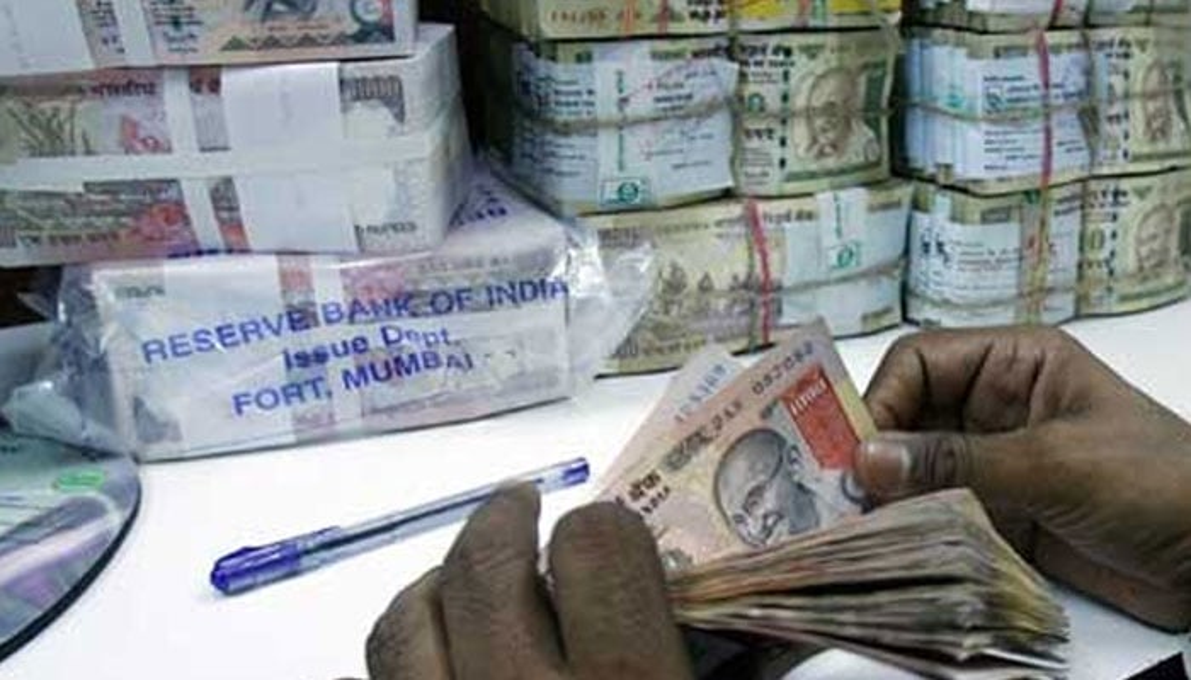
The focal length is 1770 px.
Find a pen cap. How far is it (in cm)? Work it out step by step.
Pixel: (262, 563)
Edges: (211, 583), (337, 529)
Span in pixels = sqrt((337 - 211)^2 + (583 - 529)^2) = 137 px
True span: about 4.7 cm
Depth = focal length * true span / span in pixels = 1770 * 4.7 / 137 = 60.7 cm
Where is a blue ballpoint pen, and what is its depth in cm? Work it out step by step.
Pixel: (371, 532)
Edges: (211, 580), (589, 468)
Span in pixels = sqrt((589 - 211)^2 + (580 - 468)^2) = 394 px
True span: about 13.6 cm
Depth = focal length * true span / span in pixels = 1770 * 13.6 / 394 = 61.1 cm
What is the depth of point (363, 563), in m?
0.610
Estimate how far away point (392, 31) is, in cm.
65.2
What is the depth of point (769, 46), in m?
0.724
